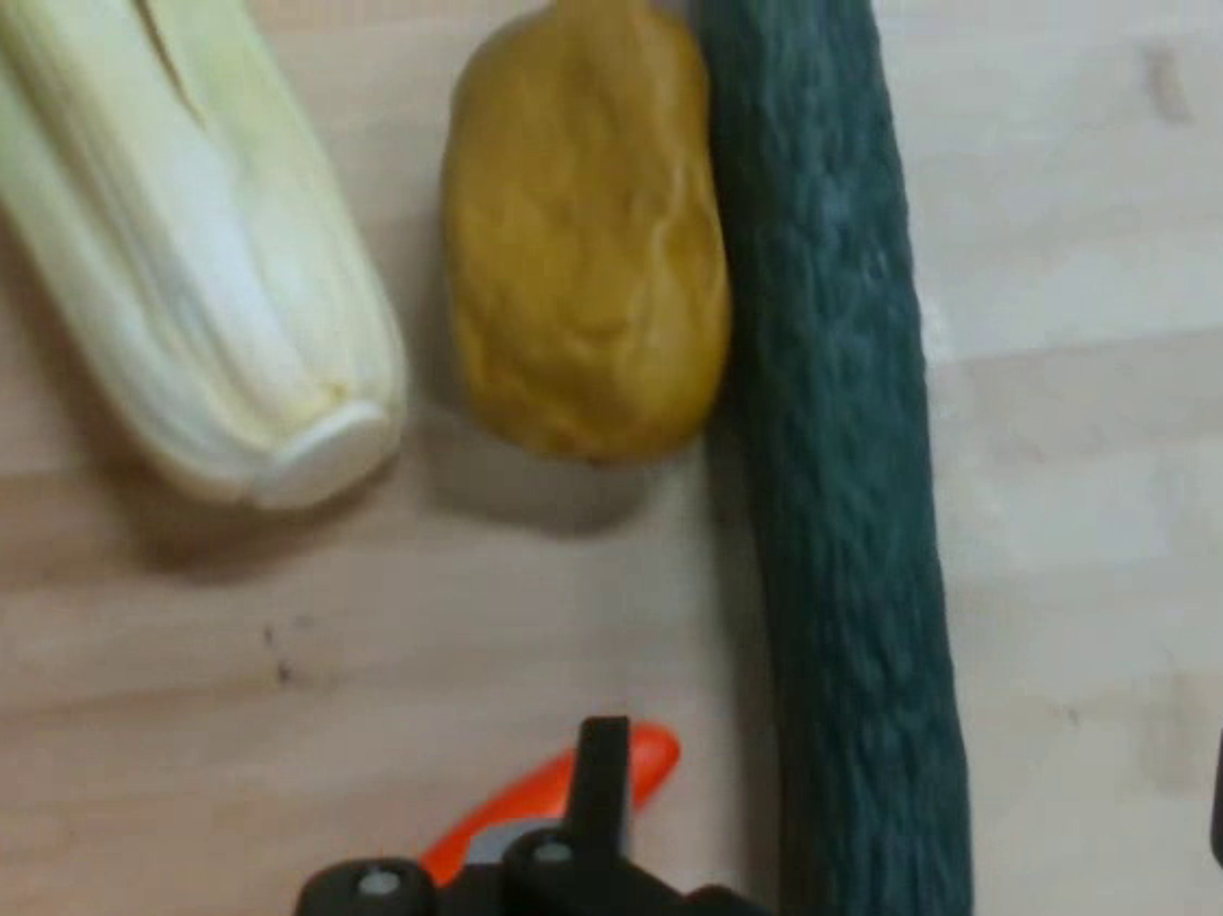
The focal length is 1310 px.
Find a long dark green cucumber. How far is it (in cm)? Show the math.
Location: (830, 397)
Opposite edges: (752, 487), (930, 469)
Apparent span = sqrt((930 - 752)**2 + (487 - 469)**2) = 179 px
True span ~ 3.4 cm
Distance = focal length * true span / apparent span = 1310 * 3.4 / 179 = 24.9 cm
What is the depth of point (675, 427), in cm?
24.5
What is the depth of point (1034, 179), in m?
0.296
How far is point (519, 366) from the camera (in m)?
0.242
